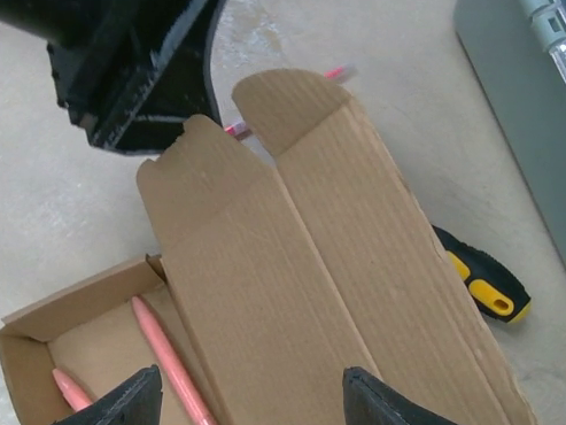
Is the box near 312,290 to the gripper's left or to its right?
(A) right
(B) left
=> (A)
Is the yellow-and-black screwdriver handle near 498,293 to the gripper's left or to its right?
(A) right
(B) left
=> (A)
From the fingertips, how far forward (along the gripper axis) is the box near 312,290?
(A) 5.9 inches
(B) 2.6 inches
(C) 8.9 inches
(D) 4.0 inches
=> (B)
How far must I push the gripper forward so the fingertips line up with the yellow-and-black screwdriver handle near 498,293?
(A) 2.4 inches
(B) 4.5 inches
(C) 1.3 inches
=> (B)
